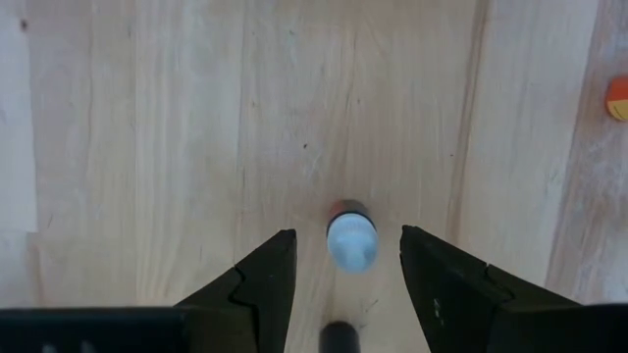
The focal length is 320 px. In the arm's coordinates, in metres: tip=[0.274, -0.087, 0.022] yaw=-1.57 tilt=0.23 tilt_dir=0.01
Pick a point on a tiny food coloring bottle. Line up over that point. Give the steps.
Tiny food coloring bottle: at (350, 240)
Spot straight below the gripper: (346, 235)
Error right in the picture ≈ 0.001 m
Error up in the picture ≈ -0.001 m
Picture right, in the arm's axes = (cos(yaw), sin(yaw)) = (cos(-1.57), sin(-1.57)) = (0.001, -1.000)
Picture up, in the arm's axes = (-sin(yaw), cos(yaw)) = (1.000, 0.001)
Move = error right × picture right + error up × picture up = 0.001 × (0.001, -1.000) + (-0.001) × (1.000, 0.001) = (-0.001, -0.001) m
Goal = tip + move = (0.274, -0.087) + (-0.001, -0.001) = (0.273, -0.088) m
Length of the move = √((-0.001)² + (-0.001)²) = 0.001 m
Lined up before moving (within 0.02 m)? 0.001 < 0.02, so yes
